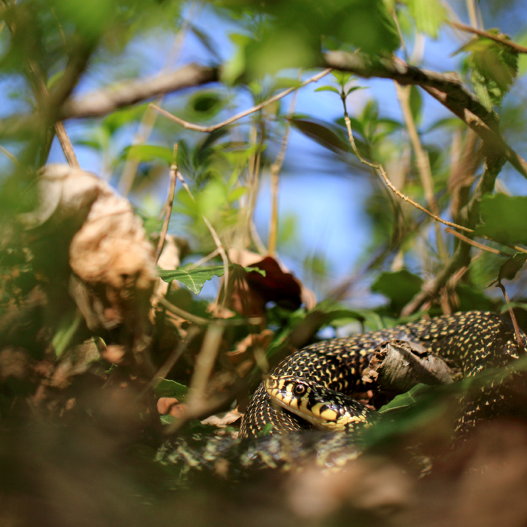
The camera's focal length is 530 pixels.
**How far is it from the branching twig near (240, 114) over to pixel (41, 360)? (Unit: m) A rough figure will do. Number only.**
0.13

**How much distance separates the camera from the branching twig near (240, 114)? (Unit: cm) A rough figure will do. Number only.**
23

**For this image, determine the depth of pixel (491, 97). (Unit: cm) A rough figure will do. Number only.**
22

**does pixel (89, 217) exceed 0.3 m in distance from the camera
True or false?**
False

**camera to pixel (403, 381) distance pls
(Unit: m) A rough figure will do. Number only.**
0.24

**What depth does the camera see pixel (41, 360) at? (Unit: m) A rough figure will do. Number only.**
0.18

